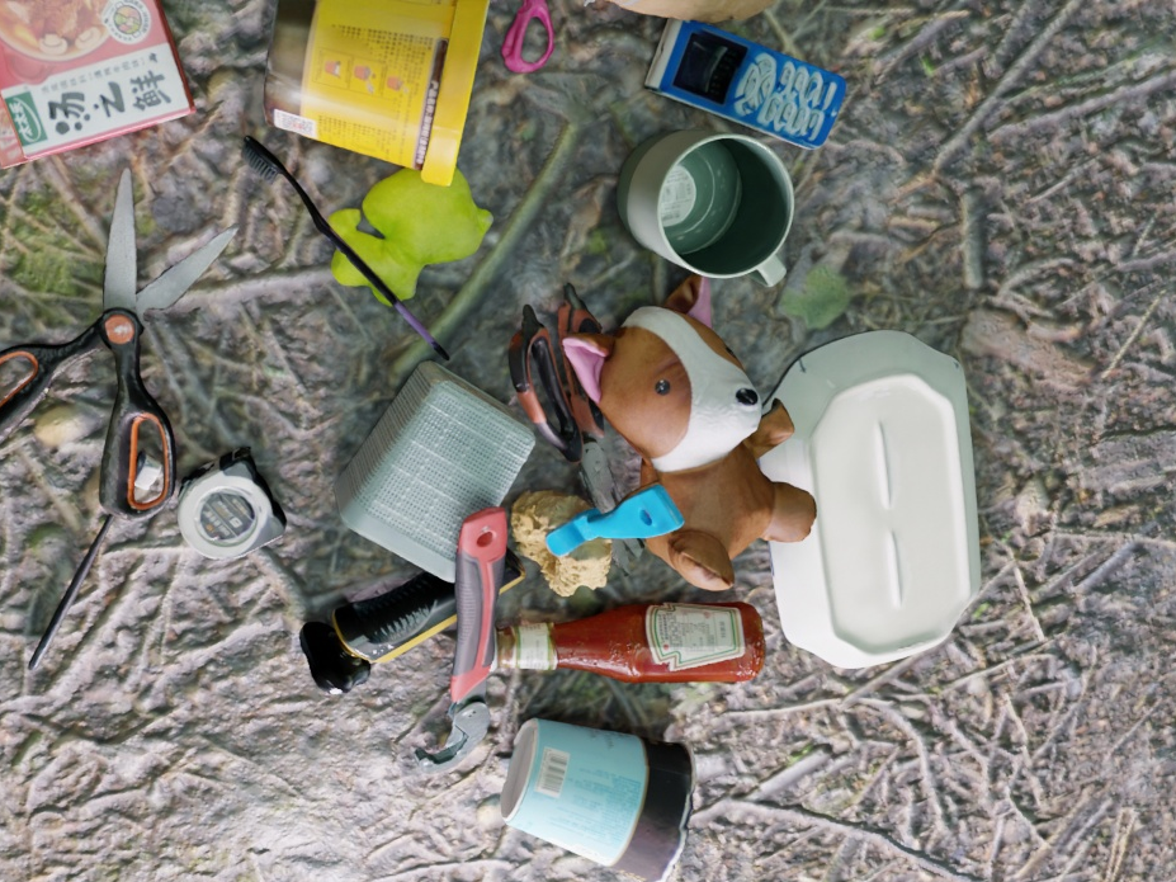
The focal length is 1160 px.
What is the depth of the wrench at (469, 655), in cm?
79.3
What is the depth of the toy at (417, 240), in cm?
74.4
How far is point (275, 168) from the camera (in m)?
0.722
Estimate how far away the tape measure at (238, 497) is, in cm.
78.7
